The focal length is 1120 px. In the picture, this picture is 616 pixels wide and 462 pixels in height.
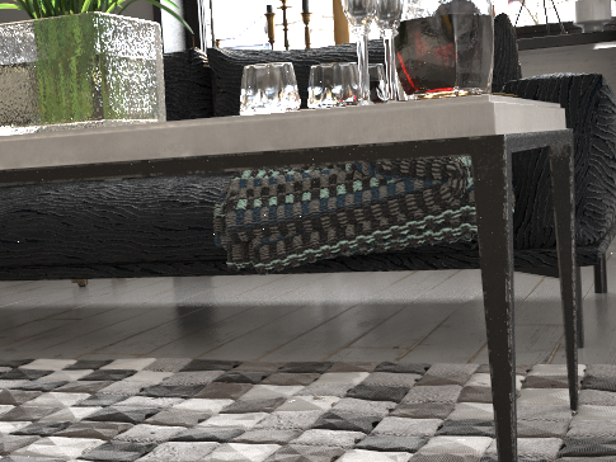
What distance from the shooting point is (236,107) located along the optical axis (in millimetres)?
3189

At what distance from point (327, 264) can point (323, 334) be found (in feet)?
1.01

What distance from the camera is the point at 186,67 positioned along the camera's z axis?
3300 mm

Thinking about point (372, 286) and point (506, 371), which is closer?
point (506, 371)

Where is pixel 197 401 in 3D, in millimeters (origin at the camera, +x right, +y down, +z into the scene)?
(-205, 316, 2068)

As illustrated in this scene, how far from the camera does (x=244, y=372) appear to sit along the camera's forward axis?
227 cm

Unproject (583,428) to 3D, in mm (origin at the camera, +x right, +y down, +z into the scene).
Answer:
(409, 295, 1715)

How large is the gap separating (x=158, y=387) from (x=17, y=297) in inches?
75.6

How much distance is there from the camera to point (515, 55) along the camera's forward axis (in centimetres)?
311

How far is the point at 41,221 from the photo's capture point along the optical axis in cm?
278

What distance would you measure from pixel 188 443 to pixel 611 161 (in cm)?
121

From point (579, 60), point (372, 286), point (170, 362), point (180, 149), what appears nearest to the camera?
point (180, 149)

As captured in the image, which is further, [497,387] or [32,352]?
[32,352]

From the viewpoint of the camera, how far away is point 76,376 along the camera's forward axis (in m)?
2.35

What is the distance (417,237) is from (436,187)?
4.6 inches

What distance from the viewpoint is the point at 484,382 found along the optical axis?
2.07m

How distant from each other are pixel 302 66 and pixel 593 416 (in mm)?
1604

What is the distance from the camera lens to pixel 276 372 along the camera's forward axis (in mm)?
2293

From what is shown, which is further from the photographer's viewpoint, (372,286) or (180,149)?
(372,286)

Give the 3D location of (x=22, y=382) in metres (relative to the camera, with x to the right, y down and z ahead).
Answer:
(-0.60, 0.32, 2.31)

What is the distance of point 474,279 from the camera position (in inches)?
146

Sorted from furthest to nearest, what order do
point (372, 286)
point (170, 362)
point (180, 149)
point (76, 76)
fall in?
point (372, 286) → point (170, 362) → point (76, 76) → point (180, 149)

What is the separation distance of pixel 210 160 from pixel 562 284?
0.80 metres
